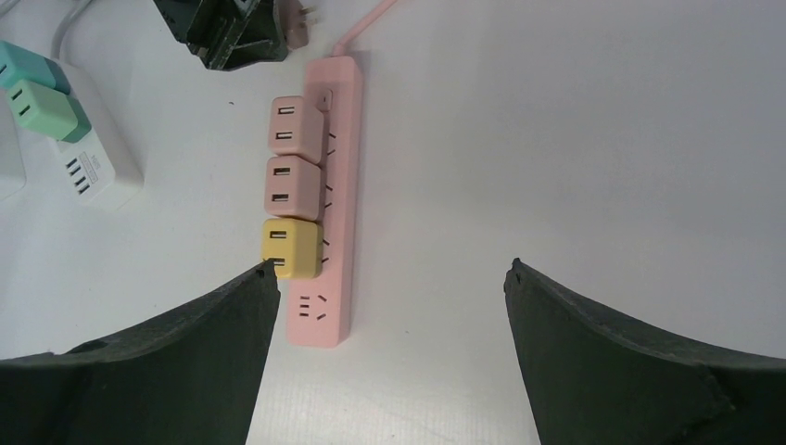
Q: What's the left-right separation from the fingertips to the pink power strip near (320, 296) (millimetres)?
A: About 56 millimetres left, I think.
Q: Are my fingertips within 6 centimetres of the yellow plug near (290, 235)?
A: No.
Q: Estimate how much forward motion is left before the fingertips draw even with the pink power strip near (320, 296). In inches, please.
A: The pink power strip near (320, 296) is 2.6 inches ahead.
